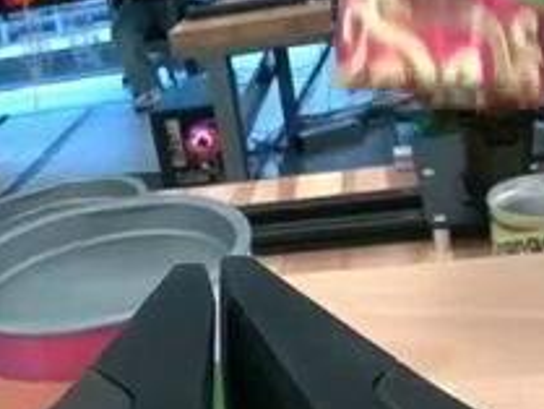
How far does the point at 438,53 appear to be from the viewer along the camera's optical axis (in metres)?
0.254

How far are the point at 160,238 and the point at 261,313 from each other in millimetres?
108

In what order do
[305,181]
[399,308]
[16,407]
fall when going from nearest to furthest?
[16,407], [399,308], [305,181]

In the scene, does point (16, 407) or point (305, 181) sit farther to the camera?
point (305, 181)

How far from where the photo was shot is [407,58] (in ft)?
0.841

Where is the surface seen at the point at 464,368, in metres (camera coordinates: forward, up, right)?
(0.280, -0.051, 0.058)

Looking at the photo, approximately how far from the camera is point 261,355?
3.25 inches

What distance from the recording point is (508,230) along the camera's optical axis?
1.733 feet

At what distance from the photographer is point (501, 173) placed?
27.23 inches

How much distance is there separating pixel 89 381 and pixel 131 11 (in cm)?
360.3

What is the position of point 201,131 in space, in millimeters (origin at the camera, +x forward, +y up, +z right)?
(2743, 239, -236)

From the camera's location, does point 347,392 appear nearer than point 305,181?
Yes

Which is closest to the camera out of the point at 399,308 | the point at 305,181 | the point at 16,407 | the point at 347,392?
the point at 347,392

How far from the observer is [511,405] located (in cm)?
25.9

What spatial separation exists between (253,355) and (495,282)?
0.834 ft

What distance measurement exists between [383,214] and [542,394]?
1.569ft

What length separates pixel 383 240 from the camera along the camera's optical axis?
2.357 ft

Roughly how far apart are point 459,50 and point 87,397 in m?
0.207

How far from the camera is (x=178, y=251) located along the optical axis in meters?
0.188

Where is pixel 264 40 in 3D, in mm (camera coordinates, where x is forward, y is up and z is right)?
(1907, 371, -23)

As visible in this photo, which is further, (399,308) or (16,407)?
(399,308)

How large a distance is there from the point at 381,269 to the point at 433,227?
1.199ft

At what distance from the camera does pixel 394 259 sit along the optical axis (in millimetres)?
691
